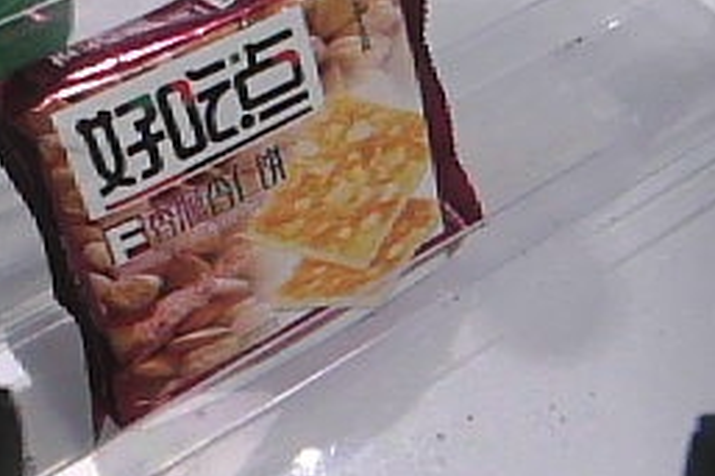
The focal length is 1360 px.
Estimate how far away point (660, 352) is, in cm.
46.2
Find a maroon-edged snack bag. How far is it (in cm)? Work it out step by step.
Location: (237, 168)
Endpoints: (49, 257), (437, 80)
Apparent size = √((437 − 49)² + (257 − 80)²) = 426 px
Physical size ≈ 13.5 cm
Depth = focal length × physical size / apparent size = 1360 × 13.5 / 426 = 43.1 cm
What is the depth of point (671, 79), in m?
0.55
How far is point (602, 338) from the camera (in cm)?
46.6
